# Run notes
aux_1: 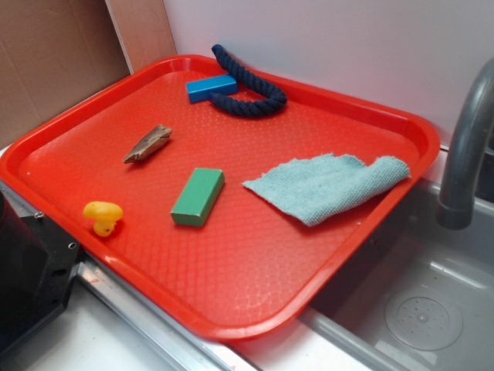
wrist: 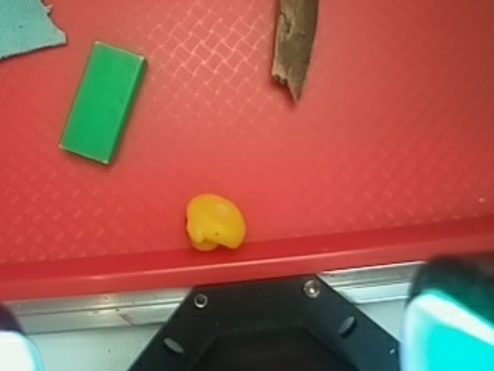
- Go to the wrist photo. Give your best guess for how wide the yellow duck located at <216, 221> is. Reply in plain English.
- My estimate is 3.1 cm.
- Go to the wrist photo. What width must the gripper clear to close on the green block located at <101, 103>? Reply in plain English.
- Approximately 3.0 cm.
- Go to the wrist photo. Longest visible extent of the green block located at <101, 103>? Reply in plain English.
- Roughly 6.1 cm at its longest.
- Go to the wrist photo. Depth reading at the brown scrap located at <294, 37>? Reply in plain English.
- It's 27.3 cm away.
